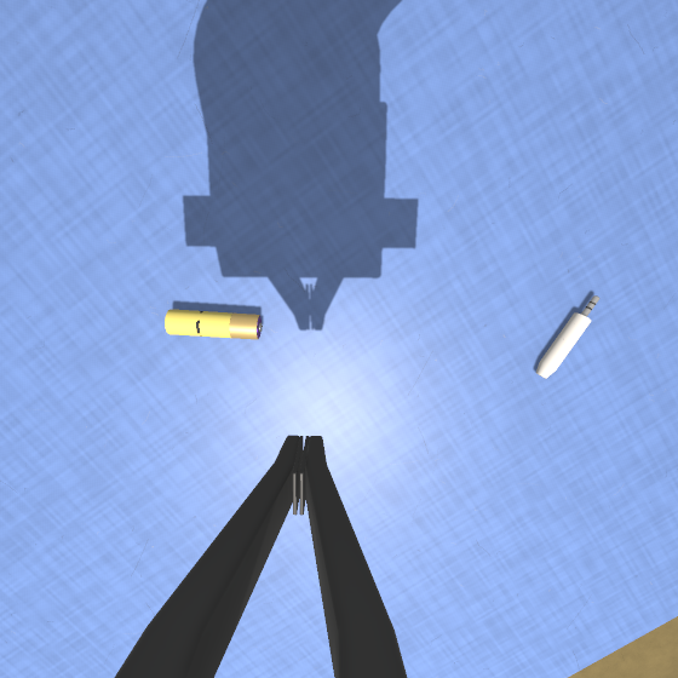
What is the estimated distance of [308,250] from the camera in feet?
0.66

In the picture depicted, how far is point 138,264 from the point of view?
19.8 centimetres

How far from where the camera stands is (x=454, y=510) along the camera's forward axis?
23.7cm

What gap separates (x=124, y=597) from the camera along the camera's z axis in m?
0.24

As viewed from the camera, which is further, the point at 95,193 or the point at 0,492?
the point at 0,492

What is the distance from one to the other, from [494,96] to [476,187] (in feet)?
0.15

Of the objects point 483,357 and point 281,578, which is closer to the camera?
point 483,357

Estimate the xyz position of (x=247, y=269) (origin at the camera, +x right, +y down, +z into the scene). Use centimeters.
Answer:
(-5.2, -4.0, 20.1)

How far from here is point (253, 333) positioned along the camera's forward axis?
0.19 m

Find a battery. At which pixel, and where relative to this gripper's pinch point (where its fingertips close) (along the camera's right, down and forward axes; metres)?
(213, 323), offset (-0.056, -0.051, 0.061)

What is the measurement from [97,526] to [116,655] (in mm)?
104

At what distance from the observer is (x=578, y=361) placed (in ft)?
0.72

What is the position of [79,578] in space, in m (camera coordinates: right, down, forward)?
(-0.174, 0.160, 0.235)

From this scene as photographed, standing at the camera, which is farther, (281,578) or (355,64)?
(281,578)

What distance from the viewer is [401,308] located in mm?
209

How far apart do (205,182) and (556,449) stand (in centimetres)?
27.0

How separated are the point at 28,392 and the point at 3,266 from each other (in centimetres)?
7.4

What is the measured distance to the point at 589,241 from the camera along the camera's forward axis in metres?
0.21

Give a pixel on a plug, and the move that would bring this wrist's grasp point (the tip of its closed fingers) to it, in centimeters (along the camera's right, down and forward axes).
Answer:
(566, 340), offset (14.7, -4.2, 7.6)
